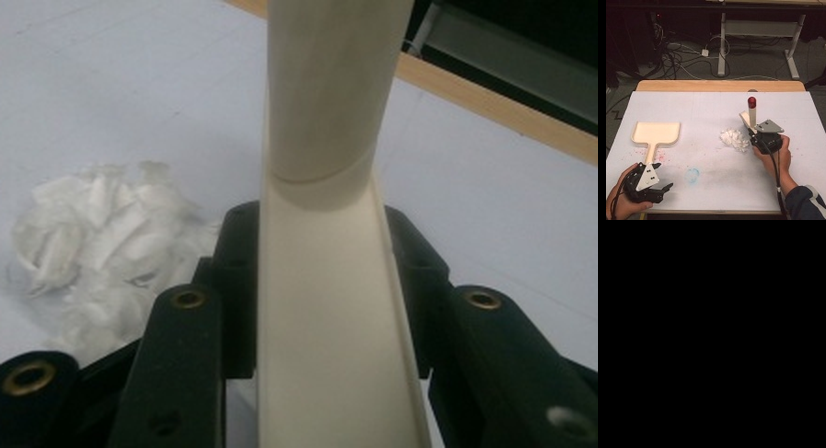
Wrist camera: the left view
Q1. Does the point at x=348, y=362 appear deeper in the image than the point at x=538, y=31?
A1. No

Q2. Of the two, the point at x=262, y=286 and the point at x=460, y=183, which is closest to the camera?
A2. The point at x=262, y=286

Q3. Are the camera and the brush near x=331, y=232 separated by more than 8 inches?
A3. No

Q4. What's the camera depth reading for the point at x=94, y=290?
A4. Roughly 5.9 inches

